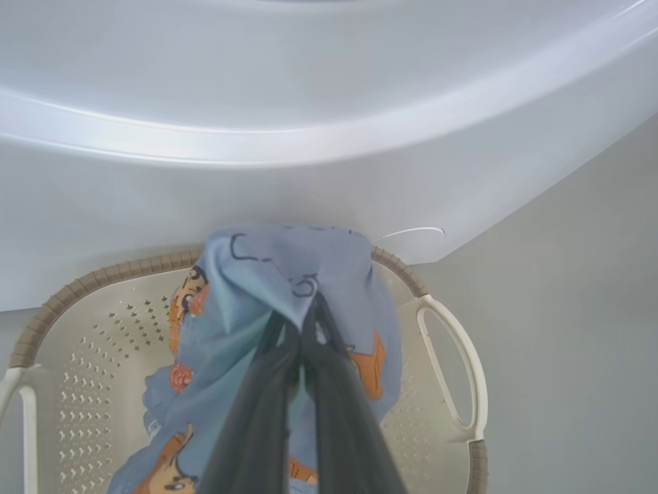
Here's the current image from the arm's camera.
Find the distance between the point at column 539, row 438 and the point at column 9, row 27.
A: 57.3 centimetres B: 181.6 centimetres C: 84.2 centimetres D: 123.7 centimetres
A
Measure how far the point at column 437, row 79 and the point at column 565, row 397 are from each other.
A: 22.5 centimetres B: 47.1 centimetres
B
Work out how far the point at column 539, row 438 is from the camera's viewpoint.
A: 24.8 centimetres B: 42.1 centimetres
B
How far is the point at column 376, row 126 located from the point at column 266, row 25?
A: 12.0 centimetres B: 24.5 centimetres C: 8.4 centimetres D: 17.2 centimetres
C
Camera distance of the point at column 376, row 126?
A: 19.5 centimetres B: 37.7 centimetres
A
